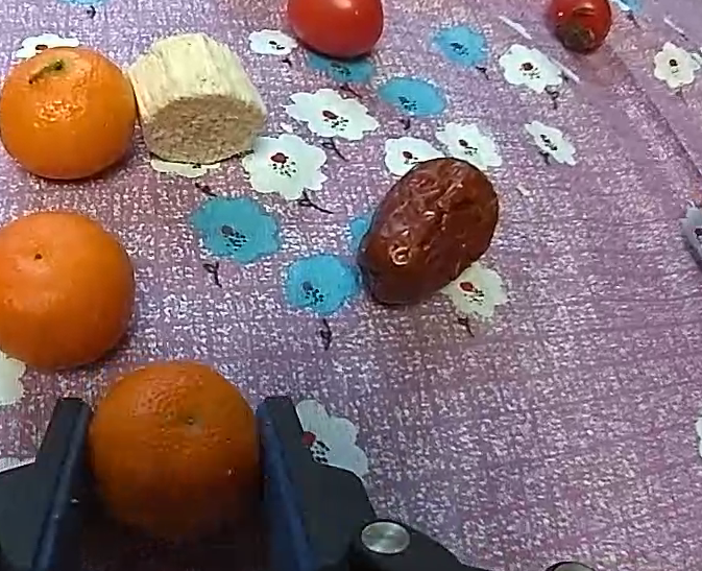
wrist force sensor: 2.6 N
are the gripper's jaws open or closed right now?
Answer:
they're open, with a round orange fruit between them.
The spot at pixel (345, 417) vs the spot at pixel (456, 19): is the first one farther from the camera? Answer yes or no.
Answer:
no
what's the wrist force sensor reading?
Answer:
2.6 N
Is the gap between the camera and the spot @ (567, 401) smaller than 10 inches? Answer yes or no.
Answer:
yes
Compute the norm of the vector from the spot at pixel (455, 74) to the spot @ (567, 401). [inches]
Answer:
4.8 inches or so.
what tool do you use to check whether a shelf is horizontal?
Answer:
a spirit level
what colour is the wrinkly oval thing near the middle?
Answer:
it's a dark reddish brown.
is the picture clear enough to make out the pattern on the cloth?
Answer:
yes, it's a bit soft but the flower pattern is easy to see.
